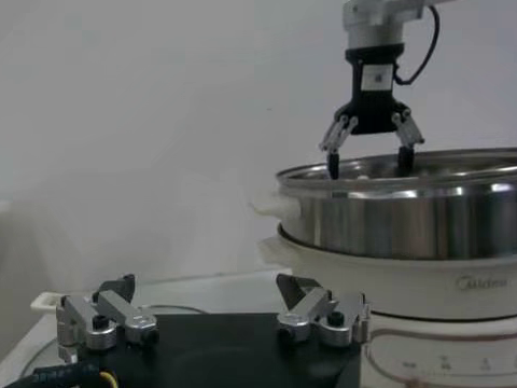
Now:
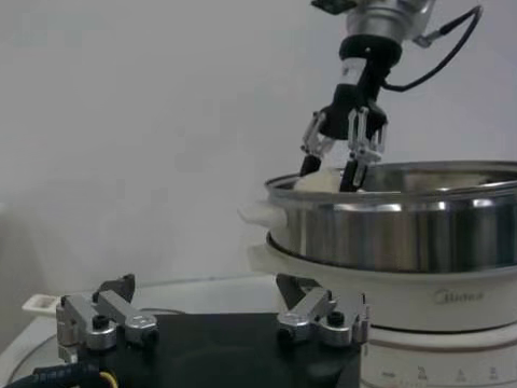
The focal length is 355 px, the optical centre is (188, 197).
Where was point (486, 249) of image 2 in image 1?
[507, 234]
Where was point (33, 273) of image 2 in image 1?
[39, 271]
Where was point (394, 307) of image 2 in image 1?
[413, 296]
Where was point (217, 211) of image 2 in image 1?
[223, 205]
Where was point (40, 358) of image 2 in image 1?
[50, 355]
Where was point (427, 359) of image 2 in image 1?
[448, 348]
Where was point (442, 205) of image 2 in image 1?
[459, 190]
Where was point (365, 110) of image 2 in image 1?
moved
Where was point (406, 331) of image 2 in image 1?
[426, 320]
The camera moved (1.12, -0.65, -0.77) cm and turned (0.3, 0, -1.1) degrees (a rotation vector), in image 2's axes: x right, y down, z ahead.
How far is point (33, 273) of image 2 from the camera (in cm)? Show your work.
Match in image 1: (39, 271)
Lens distortion: small
With the camera's turn undone = (39, 271) rotated by (-0.3, 0, 1.1) degrees = (37, 270)
Parallax in x = 37 - 33 = 4 px, too small to triangulate
Estimated depth: about 74.3 cm
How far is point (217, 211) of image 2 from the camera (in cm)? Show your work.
Match in image 1: (223, 205)
Lens distortion: small
With the camera's turn undone = (223, 205) rotated by (-0.3, 0, 1.1) degrees = (223, 208)
Parallax in x = 223 - 217 = 6 px, too small to triangulate
Estimated depth: about 71.8 cm
